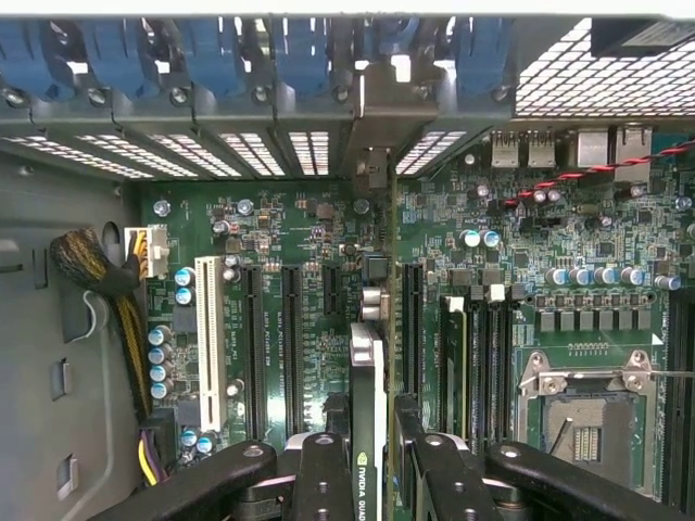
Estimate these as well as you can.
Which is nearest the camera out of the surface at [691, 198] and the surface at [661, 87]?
the surface at [661, 87]
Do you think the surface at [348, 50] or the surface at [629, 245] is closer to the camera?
the surface at [348, 50]
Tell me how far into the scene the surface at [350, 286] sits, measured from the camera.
around 22.0 centimetres
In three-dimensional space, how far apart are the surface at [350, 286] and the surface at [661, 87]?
around 14.9 centimetres
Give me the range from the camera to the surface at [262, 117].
around 11.0 centimetres
